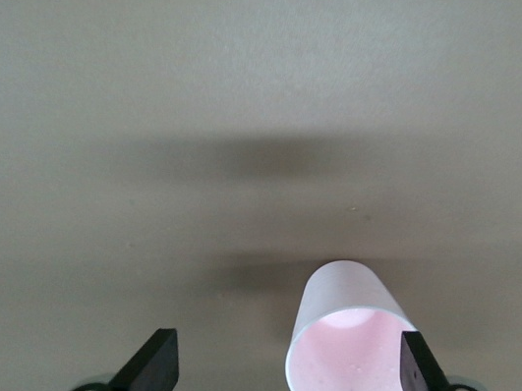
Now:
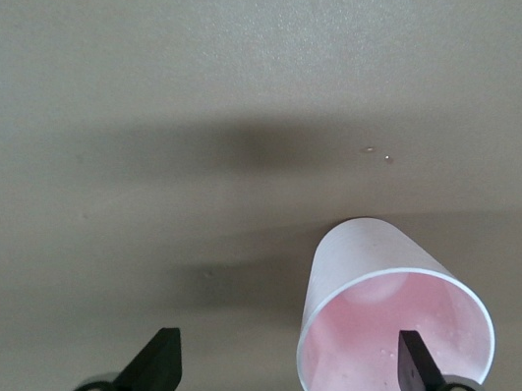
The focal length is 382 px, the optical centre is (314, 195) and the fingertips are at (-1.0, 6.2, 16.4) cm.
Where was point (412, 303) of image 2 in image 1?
[376, 332]
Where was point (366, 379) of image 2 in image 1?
[337, 386]
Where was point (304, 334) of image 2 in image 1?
[293, 346]
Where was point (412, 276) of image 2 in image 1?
[378, 313]
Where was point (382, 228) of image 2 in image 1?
[361, 271]
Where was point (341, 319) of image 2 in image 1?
[322, 338]
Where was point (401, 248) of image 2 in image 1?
[373, 290]
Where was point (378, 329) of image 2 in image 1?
[350, 349]
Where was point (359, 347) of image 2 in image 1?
[334, 361]
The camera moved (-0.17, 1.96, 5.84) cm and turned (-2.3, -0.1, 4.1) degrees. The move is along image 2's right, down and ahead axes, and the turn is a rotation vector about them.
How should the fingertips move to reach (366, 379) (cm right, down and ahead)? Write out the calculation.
In image 1: (337, 386)
Lens distortion: small
Corrected for the turn = (337, 386) rotated by (2.3, 0.1, -4.1) degrees = (350, 365)
Parallax in x = 350 − 366 = -16 px
Pixels from centre = 350 − 314 = 36 px
Depth = (focal length × move right − pixels from centre × move ahead) ÷ parallax = (382 × (-0.17) − 36 × 5.84) ÷ (-16) = (-64.94 − 210.24) ÷ (-16) = -275.18 ÷ (-16) = 17.2 cm
Right of the camera = (x − centre x) × depth ÷ focal length = (366 − 314) × 17.2 ÷ 382 = 2.3 cm
Down from the camera = (y − centre y) × depth ÷ focal length = (379 − 195) × 17.2 ÷ 382 = 8.3 cm
Offset = (right, down, depth) − fingertips = (2.3, 8.3, 17.2) − (-1.0, 6.2, 16.4) = (3.3, 2.1, 0.8) cm
Would closing now pinch that exact spot? no
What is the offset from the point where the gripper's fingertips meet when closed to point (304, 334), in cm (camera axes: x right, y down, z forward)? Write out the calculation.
In image 1: (293, 346)
Lens distortion: small
Corrected for the turn = (293, 346) rotated by (2.3, 0.1, -4.1) degrees = (304, 330)
Parallax in y = 330 − 334 = -4 px, too small to triangulate
Depth ≈ 13.6 cm
Right of the camera = (x − centre x) × depth ÷ focal length = (304 − 314) × 13.6 ÷ 382 = -0.4 cm
Down from the camera = (y − centre y) × depth ÷ focal length = (334 − 195) × 13.6 ÷ 382 = 4.9 cm
Offset = (right, down, depth) − fingertips = (-0.4, 4.9, 13.6) − (-1.0, 6.2, 16.4) = (0.6, -1.3, -2.8) cm
Would closing now pinch that exact spot? maybe
